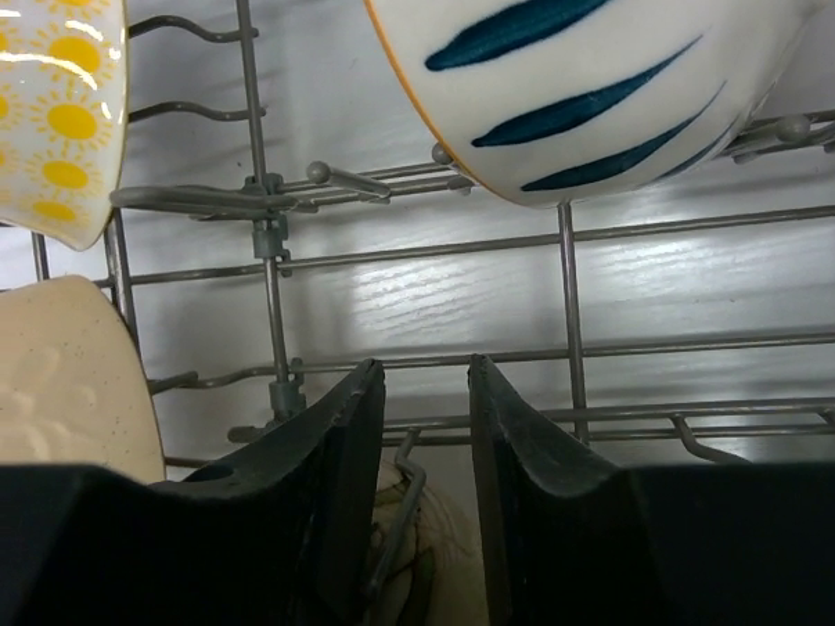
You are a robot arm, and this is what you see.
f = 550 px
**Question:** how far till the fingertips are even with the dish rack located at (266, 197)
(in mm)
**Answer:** 81 mm.

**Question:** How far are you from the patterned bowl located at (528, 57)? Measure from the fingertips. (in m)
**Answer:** 0.085 m.

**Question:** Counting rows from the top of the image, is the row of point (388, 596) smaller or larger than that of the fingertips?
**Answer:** Larger.

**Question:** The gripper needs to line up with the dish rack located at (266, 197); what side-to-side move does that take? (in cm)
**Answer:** Left 6.2 cm.

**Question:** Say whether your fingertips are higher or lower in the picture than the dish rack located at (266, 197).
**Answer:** Lower.

